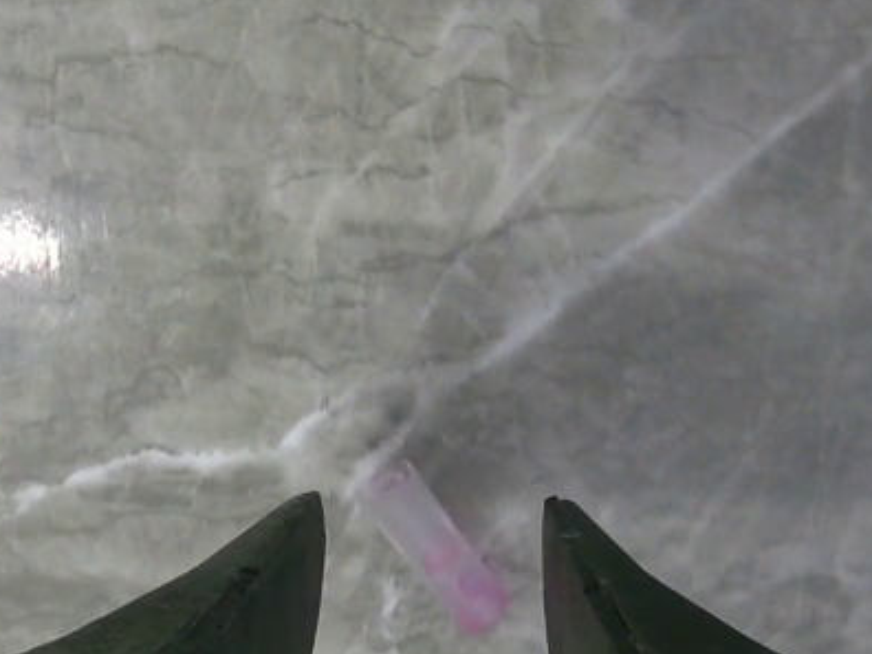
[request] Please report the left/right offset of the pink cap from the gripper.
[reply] It's 1.0 cm to the right.
